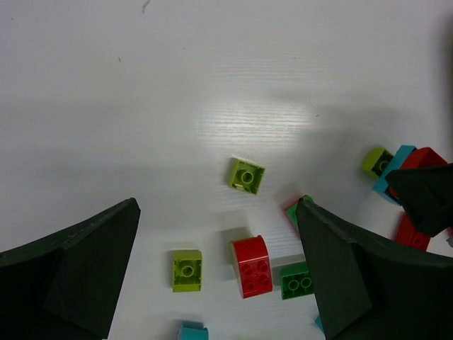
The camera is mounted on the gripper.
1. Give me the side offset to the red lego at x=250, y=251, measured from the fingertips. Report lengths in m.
right by 0.029 metres
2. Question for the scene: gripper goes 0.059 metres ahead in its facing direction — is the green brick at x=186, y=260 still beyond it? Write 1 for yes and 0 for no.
0
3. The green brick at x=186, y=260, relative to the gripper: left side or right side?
left
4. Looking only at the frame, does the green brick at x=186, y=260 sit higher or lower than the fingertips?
lower
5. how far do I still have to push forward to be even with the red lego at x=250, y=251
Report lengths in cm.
about 3.5 centimetres
